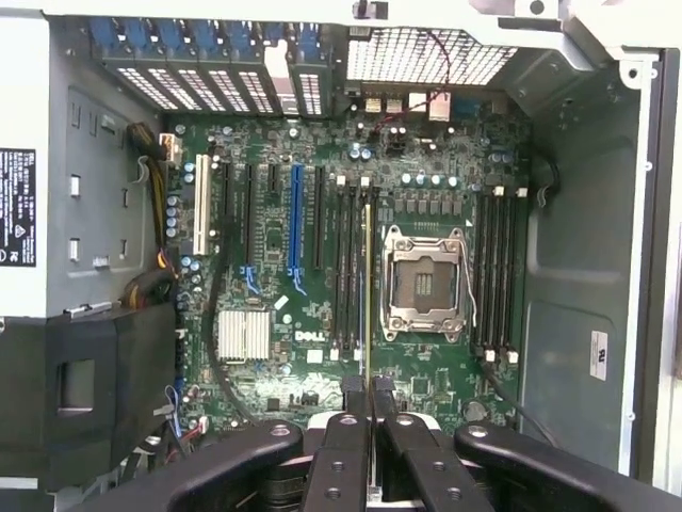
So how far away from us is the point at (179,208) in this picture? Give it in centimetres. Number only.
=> 37.1
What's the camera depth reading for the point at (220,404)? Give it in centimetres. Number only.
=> 37.9
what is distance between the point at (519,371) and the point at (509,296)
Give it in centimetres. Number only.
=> 7.1
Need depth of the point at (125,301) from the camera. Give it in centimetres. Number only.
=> 30.4
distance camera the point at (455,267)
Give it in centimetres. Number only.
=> 37.2
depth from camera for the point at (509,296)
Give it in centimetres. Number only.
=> 37.4
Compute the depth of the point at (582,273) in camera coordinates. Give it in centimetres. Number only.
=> 29.3
